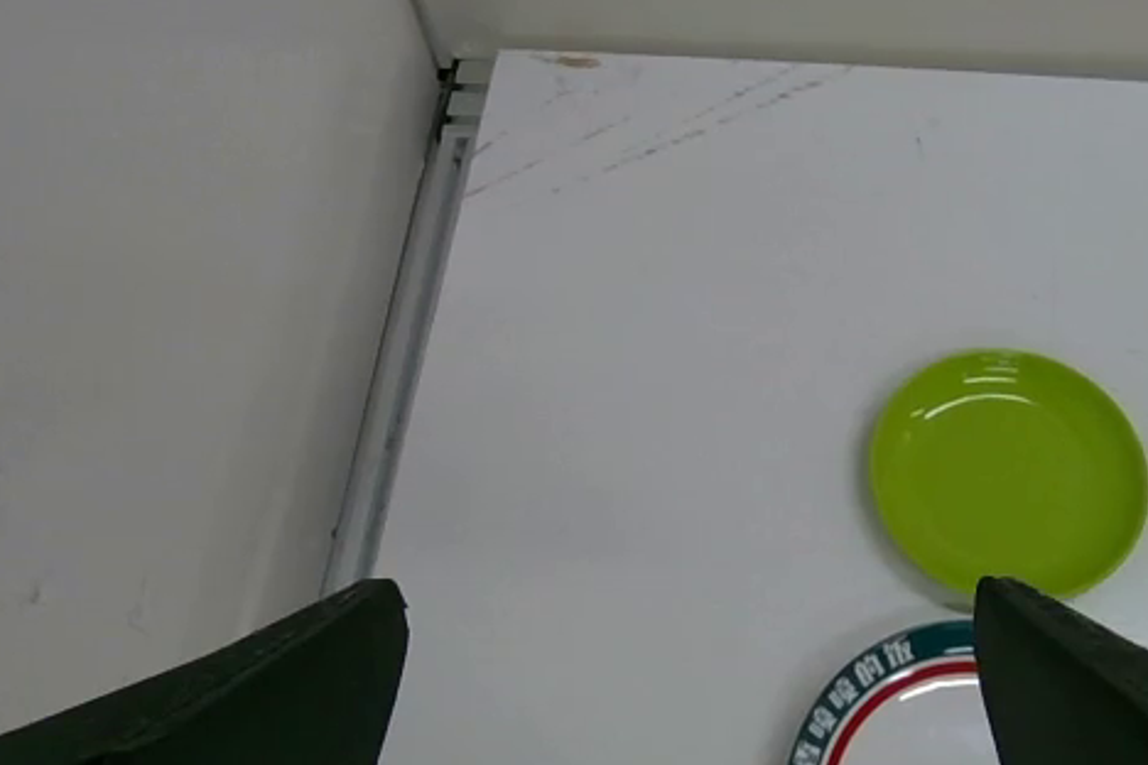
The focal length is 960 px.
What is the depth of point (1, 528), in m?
0.321
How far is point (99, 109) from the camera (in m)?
0.348
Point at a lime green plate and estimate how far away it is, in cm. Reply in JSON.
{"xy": [1009, 469], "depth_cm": 53.2}
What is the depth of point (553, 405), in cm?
55.7
